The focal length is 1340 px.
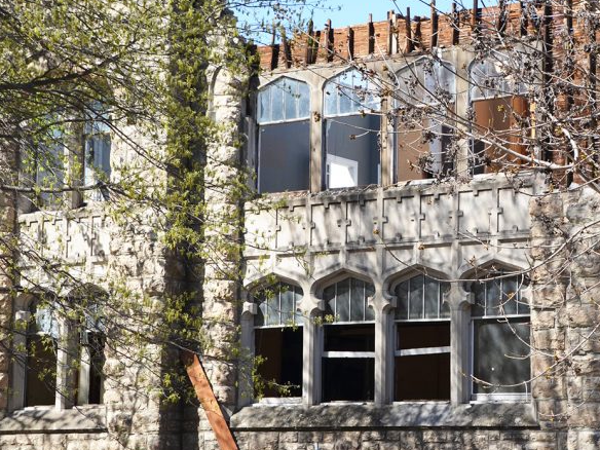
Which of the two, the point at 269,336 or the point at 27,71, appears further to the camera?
the point at 269,336

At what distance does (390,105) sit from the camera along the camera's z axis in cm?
1607

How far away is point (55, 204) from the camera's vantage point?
66.1 feet

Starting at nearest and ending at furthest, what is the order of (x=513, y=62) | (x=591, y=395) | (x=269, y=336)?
1. (x=513, y=62)
2. (x=591, y=395)
3. (x=269, y=336)

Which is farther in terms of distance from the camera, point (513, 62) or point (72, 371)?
point (72, 371)

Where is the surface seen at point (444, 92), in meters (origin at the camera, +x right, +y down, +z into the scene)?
(1.37, -1.25, 12.71)

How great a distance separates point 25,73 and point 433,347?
725 centimetres

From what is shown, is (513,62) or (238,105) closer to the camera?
(513,62)

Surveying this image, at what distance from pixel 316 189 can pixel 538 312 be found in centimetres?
420

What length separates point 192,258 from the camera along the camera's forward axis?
21077mm

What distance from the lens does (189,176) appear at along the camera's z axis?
58.8 ft

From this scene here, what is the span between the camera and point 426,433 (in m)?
18.5

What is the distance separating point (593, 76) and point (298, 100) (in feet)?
32.7

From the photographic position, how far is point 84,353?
70.5 feet

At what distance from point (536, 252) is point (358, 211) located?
310cm

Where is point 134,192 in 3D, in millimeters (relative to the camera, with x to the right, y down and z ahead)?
(-1969, -385, 16106)

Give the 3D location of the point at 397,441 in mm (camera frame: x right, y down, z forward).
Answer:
(1356, 3022, 18747)

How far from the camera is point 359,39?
20.1 m

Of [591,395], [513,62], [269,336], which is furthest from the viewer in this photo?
[269,336]

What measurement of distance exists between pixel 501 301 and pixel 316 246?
10.2 ft

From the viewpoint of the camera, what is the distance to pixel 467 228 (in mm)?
18589

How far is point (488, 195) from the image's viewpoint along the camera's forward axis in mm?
18463

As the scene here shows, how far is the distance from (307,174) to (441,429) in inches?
185
